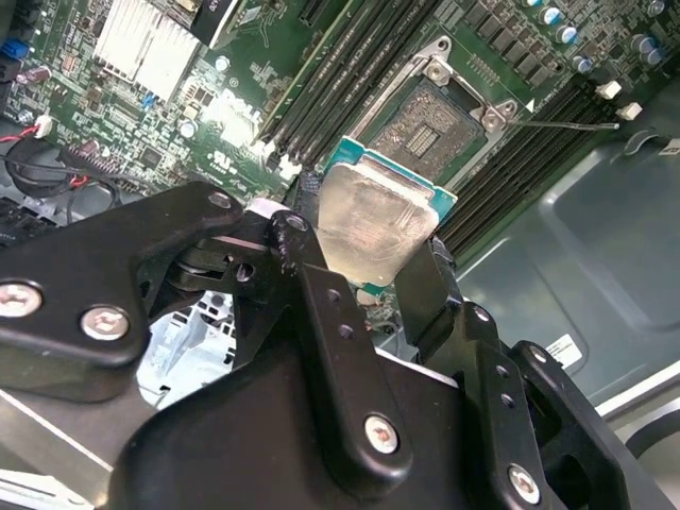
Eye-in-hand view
How far into the scene is the spot at (134, 183), counting from the camera? 28.1 cm
I'd like the distance from the camera to the spot at (470, 41). 23.1 cm
The spot at (243, 103) and the spot at (628, 332): which of them is farther from the lens? the spot at (243, 103)
